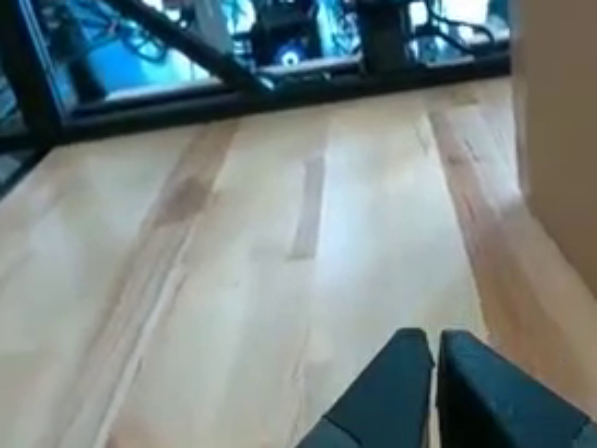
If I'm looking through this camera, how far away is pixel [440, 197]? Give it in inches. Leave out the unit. 19.8
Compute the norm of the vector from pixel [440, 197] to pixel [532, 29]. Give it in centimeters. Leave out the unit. 15.6
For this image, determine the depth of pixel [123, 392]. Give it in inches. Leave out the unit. 14.7
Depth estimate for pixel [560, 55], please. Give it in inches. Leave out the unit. 13.4
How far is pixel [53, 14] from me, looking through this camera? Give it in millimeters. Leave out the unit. 786
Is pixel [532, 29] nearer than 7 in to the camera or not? Nope.
